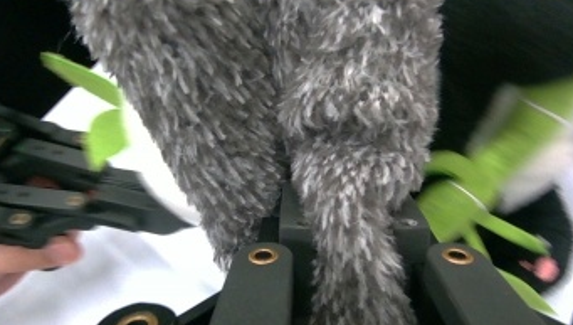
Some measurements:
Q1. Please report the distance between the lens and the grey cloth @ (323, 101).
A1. 3.1 inches

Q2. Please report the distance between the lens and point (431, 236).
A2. 3.1 inches

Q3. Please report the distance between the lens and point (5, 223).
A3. 6.7 inches

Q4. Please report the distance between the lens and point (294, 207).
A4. 3.4 inches

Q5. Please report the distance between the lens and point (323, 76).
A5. 3.2 inches

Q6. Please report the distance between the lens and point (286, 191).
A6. 3.7 inches

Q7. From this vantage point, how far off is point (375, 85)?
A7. 3.1 inches

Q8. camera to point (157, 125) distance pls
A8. 4.4 inches

